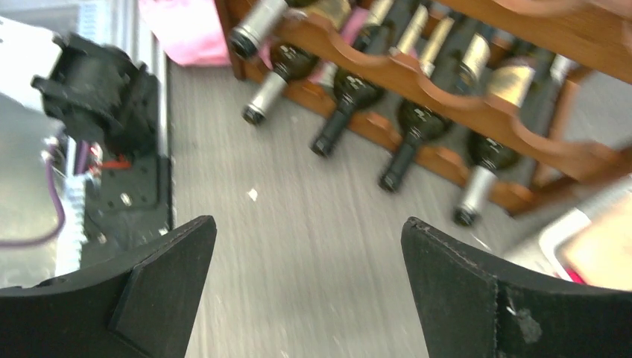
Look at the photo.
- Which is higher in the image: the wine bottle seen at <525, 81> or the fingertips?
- the wine bottle seen at <525, 81>
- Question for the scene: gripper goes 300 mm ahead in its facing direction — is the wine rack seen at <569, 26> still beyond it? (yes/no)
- no
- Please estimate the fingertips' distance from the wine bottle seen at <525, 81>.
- 374 mm
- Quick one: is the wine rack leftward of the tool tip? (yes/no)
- no
